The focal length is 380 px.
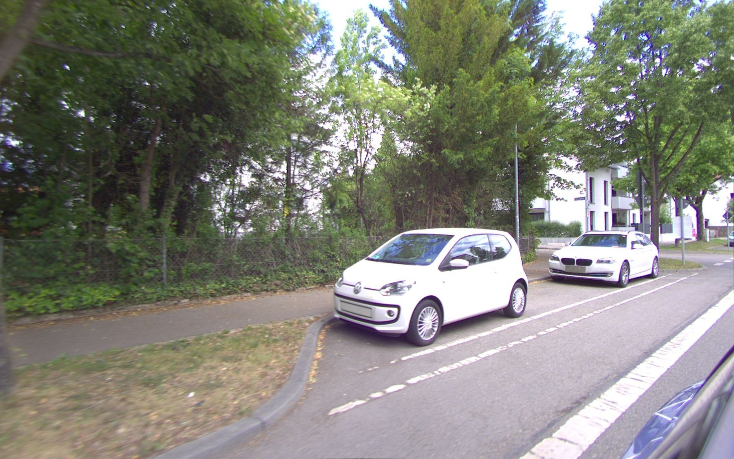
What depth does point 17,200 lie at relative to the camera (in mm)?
8161

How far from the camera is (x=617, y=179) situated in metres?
30.4

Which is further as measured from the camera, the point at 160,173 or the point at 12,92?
the point at 160,173

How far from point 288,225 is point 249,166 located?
186cm

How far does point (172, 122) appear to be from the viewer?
6.39 metres

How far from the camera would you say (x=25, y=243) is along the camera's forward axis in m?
5.41

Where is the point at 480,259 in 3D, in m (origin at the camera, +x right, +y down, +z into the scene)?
(1.79, 0.51, 5.74)

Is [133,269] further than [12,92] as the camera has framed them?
Yes

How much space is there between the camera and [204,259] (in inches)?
281

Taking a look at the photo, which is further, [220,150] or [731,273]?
[731,273]

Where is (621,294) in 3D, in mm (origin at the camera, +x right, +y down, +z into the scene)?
(5763, 1486, 8435)

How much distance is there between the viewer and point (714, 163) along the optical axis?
24.2m

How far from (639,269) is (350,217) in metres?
8.13

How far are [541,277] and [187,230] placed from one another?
9.43m

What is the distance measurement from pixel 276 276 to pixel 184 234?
75.8 inches

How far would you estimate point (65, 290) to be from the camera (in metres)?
5.69

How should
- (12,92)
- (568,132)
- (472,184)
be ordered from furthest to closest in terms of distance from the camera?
(568,132) > (472,184) > (12,92)

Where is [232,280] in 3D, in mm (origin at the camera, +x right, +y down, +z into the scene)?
(-2475, 1014, 7265)

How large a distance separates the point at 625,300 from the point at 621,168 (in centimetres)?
3415

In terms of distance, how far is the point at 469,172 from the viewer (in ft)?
40.0

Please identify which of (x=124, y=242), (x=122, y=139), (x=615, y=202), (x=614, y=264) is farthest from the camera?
(x=615, y=202)

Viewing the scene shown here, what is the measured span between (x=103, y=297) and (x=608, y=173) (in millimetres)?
39882

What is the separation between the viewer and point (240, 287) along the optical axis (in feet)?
24.1
